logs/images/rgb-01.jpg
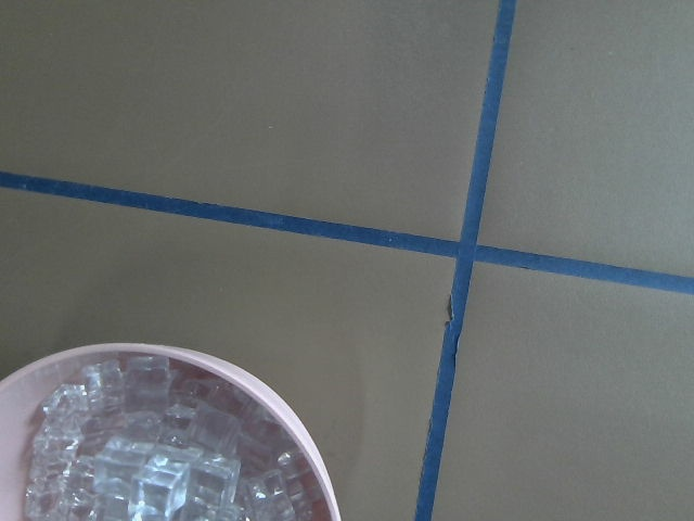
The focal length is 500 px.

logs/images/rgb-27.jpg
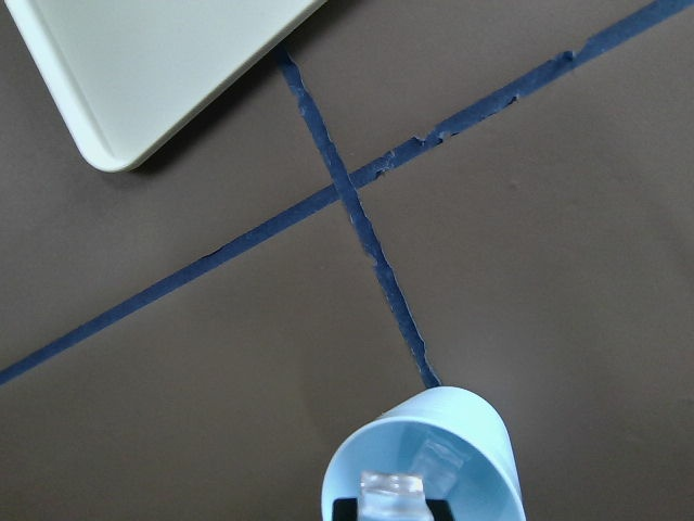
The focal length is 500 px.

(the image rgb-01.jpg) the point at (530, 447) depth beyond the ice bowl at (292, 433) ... 8.7 centimeters
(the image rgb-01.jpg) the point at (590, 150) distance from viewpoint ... 30.5 centimeters
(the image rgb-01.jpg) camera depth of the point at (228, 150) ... 32.1 centimeters
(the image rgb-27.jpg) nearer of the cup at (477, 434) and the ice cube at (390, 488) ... the ice cube
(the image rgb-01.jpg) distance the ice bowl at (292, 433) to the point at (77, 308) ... 19.1 centimeters
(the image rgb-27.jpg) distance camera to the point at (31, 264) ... 37.0 centimeters
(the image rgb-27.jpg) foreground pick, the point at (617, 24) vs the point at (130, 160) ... the point at (617, 24)
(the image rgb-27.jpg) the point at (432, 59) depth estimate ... 26.1 centimeters
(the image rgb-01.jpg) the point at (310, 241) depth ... 31.7 centimeters
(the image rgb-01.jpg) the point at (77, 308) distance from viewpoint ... 32.7 centimeters
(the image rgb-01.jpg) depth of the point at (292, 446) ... 26.9 centimeters
